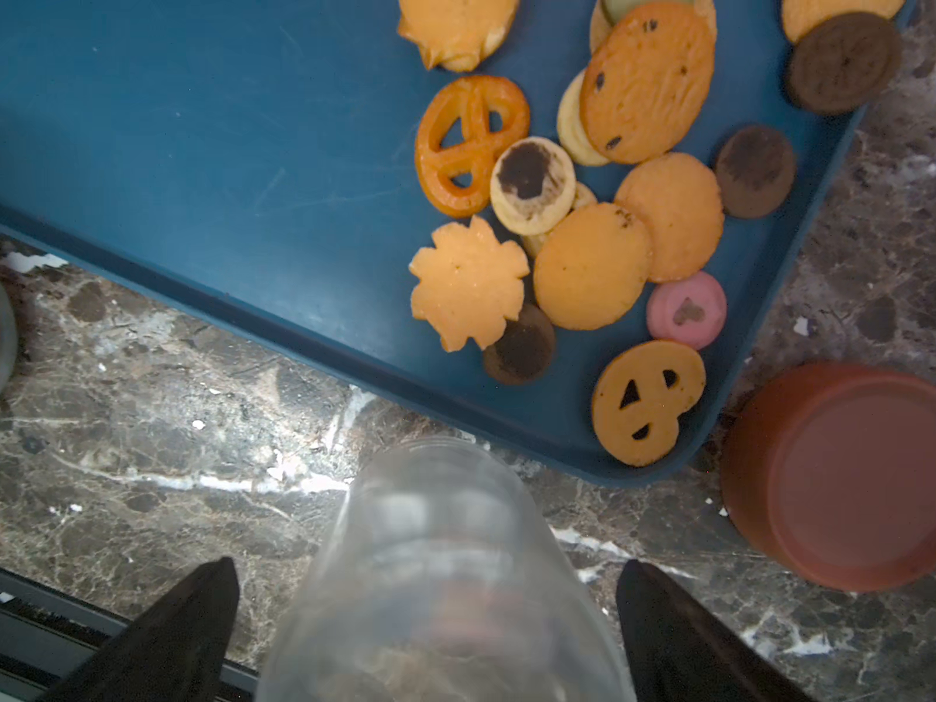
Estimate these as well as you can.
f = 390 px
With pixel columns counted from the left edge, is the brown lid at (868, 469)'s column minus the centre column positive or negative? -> positive
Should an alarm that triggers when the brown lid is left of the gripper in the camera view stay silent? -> yes
